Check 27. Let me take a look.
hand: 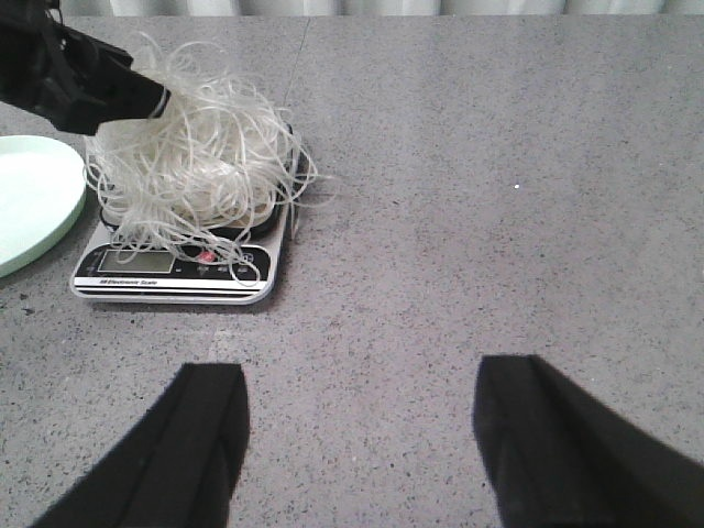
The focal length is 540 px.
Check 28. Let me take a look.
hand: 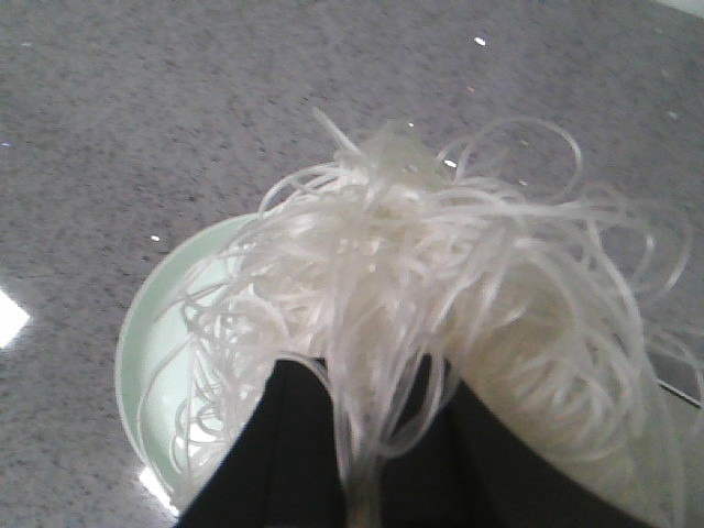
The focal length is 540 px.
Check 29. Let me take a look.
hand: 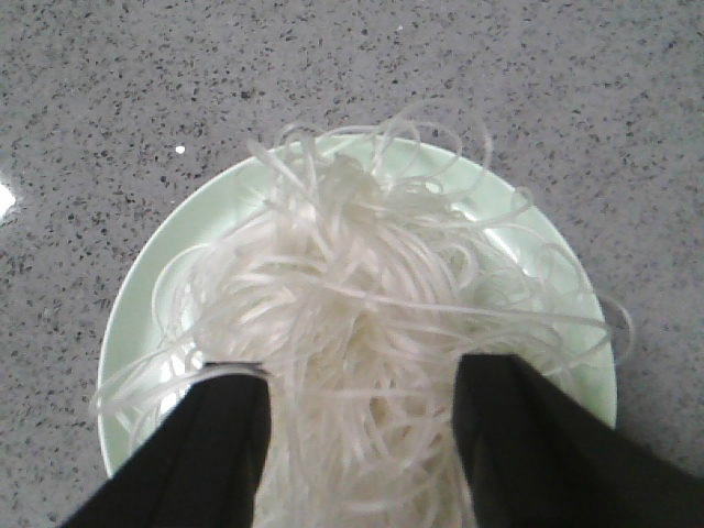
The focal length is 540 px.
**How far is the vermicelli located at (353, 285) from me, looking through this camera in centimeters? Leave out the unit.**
17.3

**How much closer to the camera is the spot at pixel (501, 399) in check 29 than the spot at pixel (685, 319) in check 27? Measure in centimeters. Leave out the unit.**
28.0

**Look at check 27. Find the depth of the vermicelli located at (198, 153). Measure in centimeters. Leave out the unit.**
39.7

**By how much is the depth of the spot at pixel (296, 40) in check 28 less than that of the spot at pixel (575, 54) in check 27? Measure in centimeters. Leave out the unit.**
16.5

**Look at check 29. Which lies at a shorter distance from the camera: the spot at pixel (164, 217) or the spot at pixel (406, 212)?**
spot at pixel (406, 212)

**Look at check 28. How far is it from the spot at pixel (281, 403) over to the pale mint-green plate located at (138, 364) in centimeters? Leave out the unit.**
27.6

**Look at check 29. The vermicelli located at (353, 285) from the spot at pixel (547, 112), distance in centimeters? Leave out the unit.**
13.3

